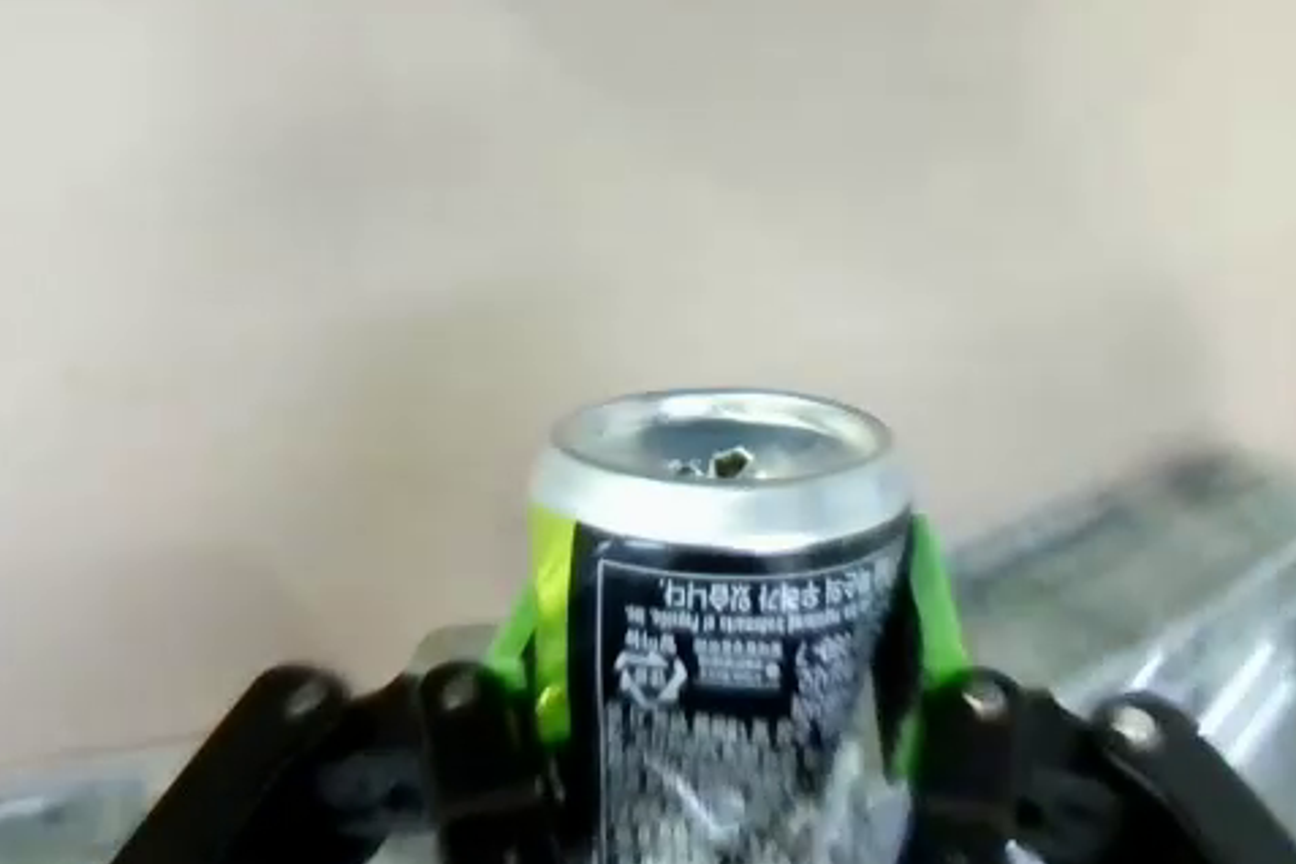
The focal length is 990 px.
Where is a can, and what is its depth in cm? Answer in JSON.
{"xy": [718, 533], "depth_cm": 11.0}
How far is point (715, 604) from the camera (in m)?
0.110
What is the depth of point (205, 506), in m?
0.297
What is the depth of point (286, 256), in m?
0.299
